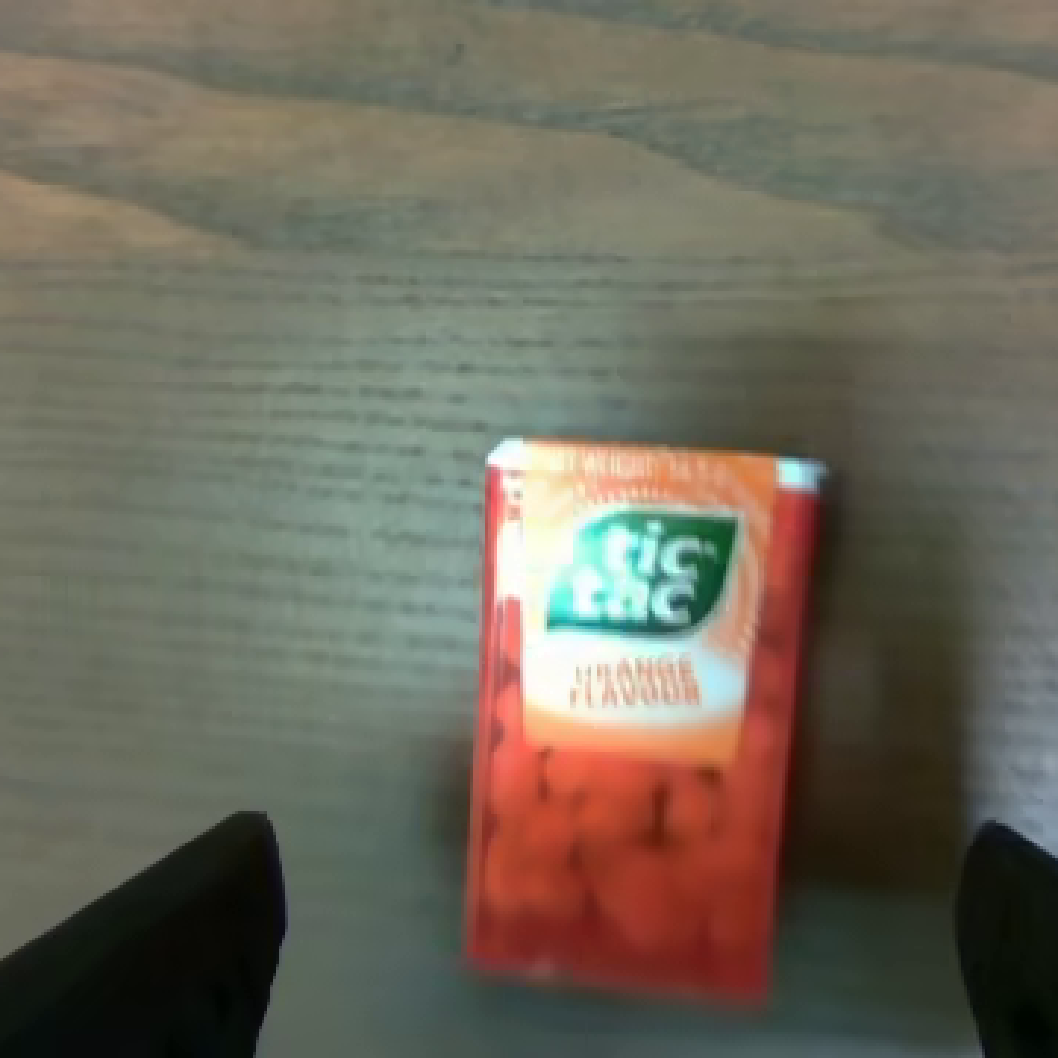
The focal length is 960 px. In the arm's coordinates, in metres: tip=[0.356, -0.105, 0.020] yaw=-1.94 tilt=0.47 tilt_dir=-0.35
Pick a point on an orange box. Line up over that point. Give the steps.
Orange box: pixel (636, 721)
Where the gripper would land: (610, 839)
Gap right in the image ≈ 0.002 m
Gap up in the image ≈ 0.014 m
Image right, in the arm's axes = (cos(yaw), sin(yaw)) = (cos(-1.94), sin(-1.94)) = (-0.361, -0.933)
Image up, in the arm's axes = (-sin(yaw), cos(yaw)) = (0.933, -0.361)
Move = gap right × image right + gap up × image up = 0.002 × (-0.361, -0.933) + 0.014 × (0.933, -0.361) = (0.012, -0.007) m
Target = tip + move = (0.356, -0.105) + (0.012, -0.007) = (0.368, -0.112) m
Length of the move = √(0.012² + (-0.007)²) = 0.014 m
Already lined up (within 0.02 m)? 0.014 < 0.02, so yes
